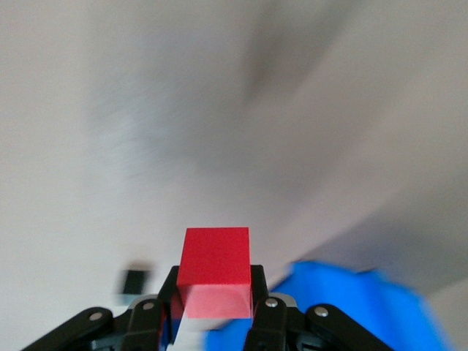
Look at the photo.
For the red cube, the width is 35 mm.
